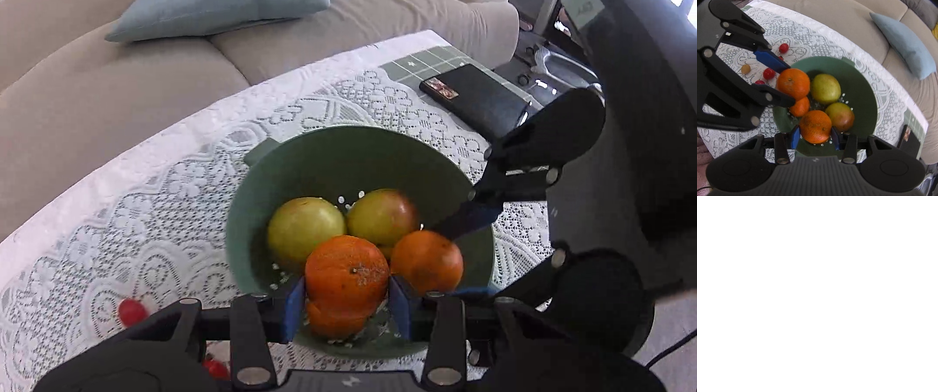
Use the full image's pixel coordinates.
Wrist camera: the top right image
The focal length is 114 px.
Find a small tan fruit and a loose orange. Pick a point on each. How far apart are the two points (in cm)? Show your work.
Small tan fruit: pixel (745, 69), depth ≈ 24.6 cm
Loose orange: pixel (800, 107), depth ≈ 21.7 cm
Difference in the image plane ≈ 18.1 cm
Depth difference = 24.6 − 21.7 = 2.9 cm
Straight-line distance = √(difference in the image plane² + depth difference²) = √(18.1² + 2.9²) = 18.3 cm
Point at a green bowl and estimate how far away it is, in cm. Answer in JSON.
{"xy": [865, 88], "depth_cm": 22.2}
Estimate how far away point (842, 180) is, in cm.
4.0
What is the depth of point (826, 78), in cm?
22.4
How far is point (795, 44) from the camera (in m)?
0.322
